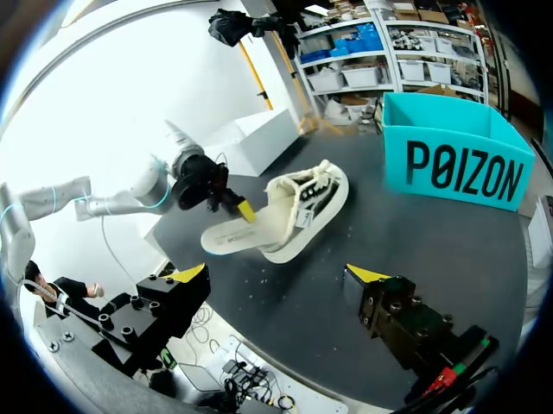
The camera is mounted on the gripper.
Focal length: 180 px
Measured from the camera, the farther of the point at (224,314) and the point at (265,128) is the point at (265,128).
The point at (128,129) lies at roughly 107.2 cm from the camera.
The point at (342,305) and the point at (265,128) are 57.1 cm apart.
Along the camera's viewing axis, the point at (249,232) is 30.9 cm out.
